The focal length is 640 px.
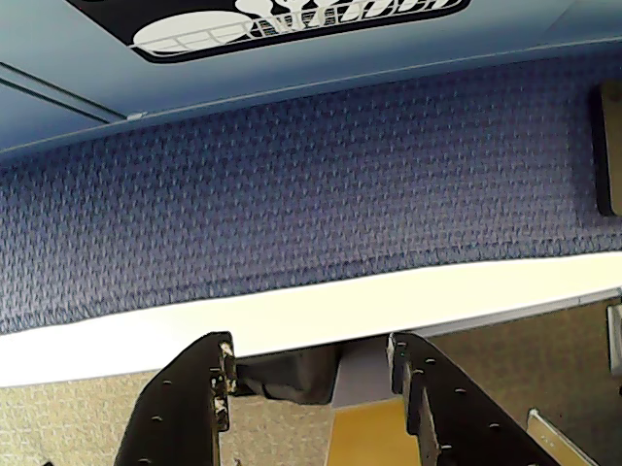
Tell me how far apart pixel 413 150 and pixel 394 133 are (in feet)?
0.041

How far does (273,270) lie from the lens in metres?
0.313

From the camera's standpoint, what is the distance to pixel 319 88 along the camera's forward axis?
299mm

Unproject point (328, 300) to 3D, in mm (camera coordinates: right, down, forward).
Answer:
(-2, 34, 314)

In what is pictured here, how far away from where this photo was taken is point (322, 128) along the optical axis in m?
0.305

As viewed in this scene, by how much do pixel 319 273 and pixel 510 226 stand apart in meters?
0.096

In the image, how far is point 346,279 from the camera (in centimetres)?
31.3

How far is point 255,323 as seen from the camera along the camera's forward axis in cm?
31.6

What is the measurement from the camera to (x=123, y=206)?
0.311 meters

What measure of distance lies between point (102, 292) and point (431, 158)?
17.7 centimetres

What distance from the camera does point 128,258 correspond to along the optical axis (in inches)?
12.35

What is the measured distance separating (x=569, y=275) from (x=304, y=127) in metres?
0.149

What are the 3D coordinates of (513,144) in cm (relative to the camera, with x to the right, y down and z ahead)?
(8.7, -4.2, 30.4)

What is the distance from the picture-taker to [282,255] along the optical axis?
311mm

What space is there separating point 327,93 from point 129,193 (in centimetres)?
10.8

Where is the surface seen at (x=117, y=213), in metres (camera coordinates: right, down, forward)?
(-0.107, -0.009, 0.312)

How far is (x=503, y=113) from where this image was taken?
0.303m

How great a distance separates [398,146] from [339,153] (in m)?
0.029
